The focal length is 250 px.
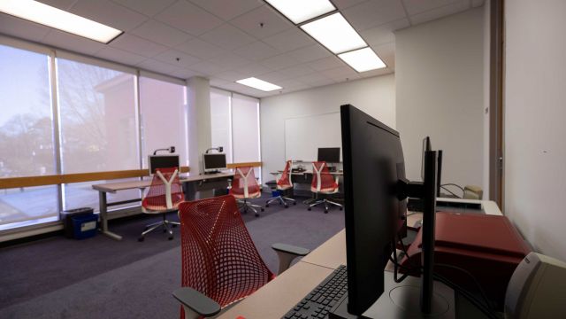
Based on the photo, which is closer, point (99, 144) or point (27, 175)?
point (27, 175)

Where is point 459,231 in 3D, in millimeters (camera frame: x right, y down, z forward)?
(629, 257, 877)

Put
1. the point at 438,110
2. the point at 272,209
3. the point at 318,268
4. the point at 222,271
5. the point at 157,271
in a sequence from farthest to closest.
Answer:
the point at 272,209 → the point at 438,110 → the point at 157,271 → the point at 222,271 → the point at 318,268

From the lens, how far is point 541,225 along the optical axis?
0.98m

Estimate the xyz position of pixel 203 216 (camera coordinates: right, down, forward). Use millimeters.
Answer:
(-421, 303, 1307)

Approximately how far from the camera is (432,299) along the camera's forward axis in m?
0.66

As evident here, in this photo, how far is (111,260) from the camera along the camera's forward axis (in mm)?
2926

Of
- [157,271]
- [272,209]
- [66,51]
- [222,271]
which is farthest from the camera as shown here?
[272,209]

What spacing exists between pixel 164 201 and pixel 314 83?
14.2ft

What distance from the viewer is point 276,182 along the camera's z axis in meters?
6.70

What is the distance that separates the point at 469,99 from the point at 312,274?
319 centimetres

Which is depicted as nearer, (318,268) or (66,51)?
(318,268)

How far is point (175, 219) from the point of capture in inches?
184

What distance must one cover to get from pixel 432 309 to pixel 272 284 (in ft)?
1.68

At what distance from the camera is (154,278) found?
2.46 metres

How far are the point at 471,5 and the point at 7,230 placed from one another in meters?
6.67

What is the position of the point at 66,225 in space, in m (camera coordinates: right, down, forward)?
(-3.26, 0.99, 3.70)

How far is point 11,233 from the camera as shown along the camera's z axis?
3.42m

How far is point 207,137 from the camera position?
18.6 ft

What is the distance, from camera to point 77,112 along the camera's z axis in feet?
13.3

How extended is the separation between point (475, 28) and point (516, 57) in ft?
6.72

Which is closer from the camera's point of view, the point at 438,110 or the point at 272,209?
the point at 438,110

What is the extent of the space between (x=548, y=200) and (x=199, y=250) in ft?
4.87
